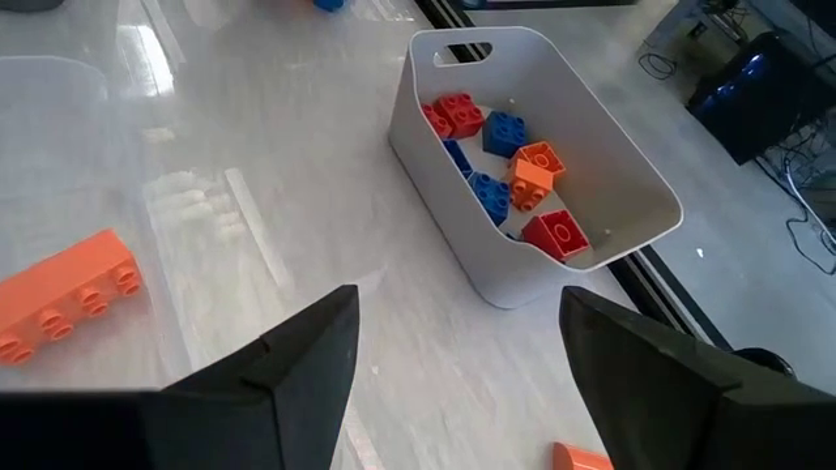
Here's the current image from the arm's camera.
If a function returns true when its first argument is nearer the camera, does `check(the red block at column 553, row 233, the orange block at column 56, row 294)` return true?
No.
Suppose a gust pushed the orange block at column 56, row 294 rightward in the camera's view. Would that bring it nearer to the red block at column 553, row 233 side to side?
Yes.
After turning the printed photo 180 degrees, which side of the orange block at column 56, row 294 is the red block at column 553, row 233 on, left or right?
Left.
A gripper starting at the camera moves straight at a fixed speed. Which of the orange block at column 56, row 294 or the red block at column 553, row 233 takes more time to reach?
The red block.
